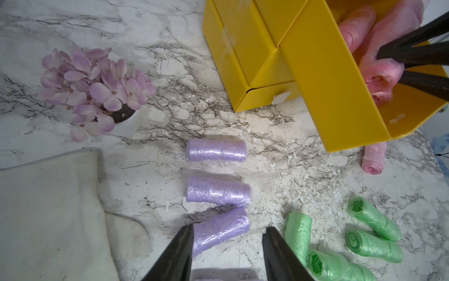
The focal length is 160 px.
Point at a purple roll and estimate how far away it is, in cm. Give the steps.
Position in the image: (203, 149)
Edge pixels: (186, 149), (246, 150)
Apparent size = √((246 − 186)² + (150 − 149)²) = 60 px
True size ≈ 10.1 cm
Distance from the camera = focal length × true size ÷ apparent size = 160 × 10.1 ÷ 60 = 26.9 cm
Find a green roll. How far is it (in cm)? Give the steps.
Position in the image: (362, 210)
Edge pixels: (370, 226), (380, 212)
Apparent size = √((380 − 370)² + (226 − 212)²) = 17 px
True size ≈ 3.3 cm
Distance from the camera = focal length × true size ÷ apparent size = 160 × 3.3 ÷ 17 = 31.1 cm
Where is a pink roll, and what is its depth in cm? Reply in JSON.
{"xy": [373, 160], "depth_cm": 36.3}
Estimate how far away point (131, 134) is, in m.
0.25
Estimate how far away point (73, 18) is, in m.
0.28
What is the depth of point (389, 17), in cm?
18.8
